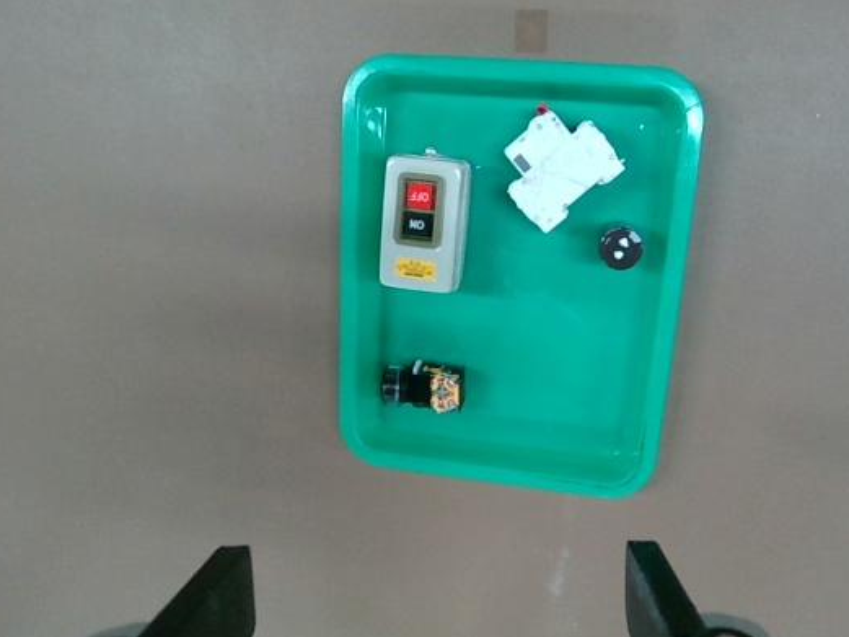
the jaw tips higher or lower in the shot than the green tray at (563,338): lower
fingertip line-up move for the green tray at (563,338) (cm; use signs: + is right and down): 7.5, -1.3
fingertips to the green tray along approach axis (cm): 35.7
